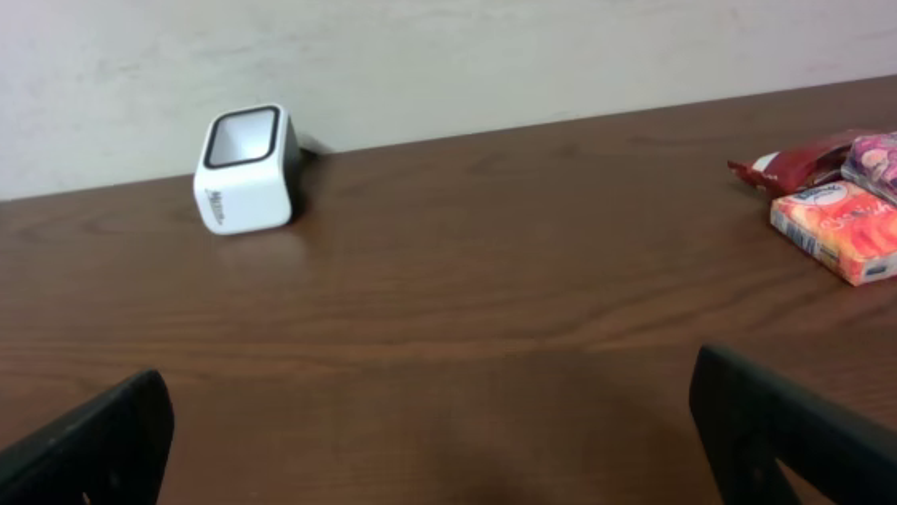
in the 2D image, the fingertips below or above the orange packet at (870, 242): Below.
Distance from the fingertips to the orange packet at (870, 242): 0.352 m.
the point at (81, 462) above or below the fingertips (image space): Below.
